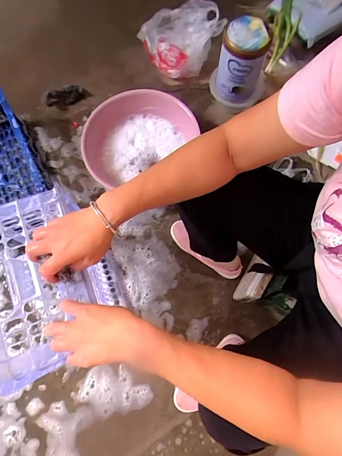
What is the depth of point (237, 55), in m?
0.81
